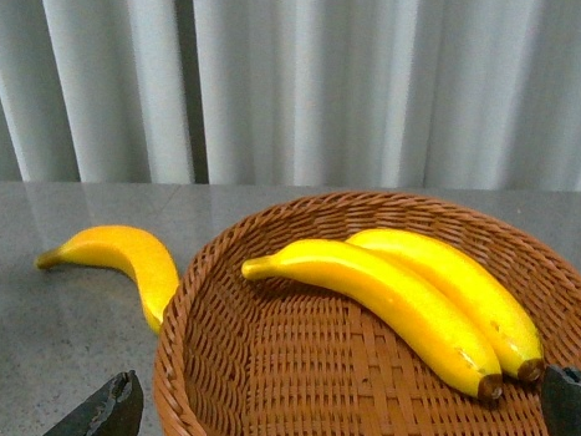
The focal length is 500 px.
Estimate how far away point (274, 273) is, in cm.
36.6
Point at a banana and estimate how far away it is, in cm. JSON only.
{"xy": [406, 302], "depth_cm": 32.9}
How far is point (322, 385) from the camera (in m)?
0.31
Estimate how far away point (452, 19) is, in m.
0.56
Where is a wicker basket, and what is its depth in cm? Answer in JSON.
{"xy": [309, 425], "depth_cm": 28.0}
